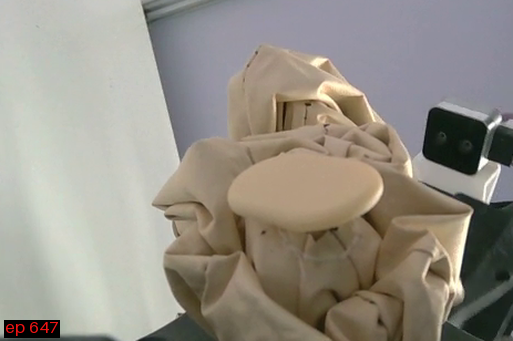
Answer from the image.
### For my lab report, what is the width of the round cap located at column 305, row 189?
2.9 centimeters

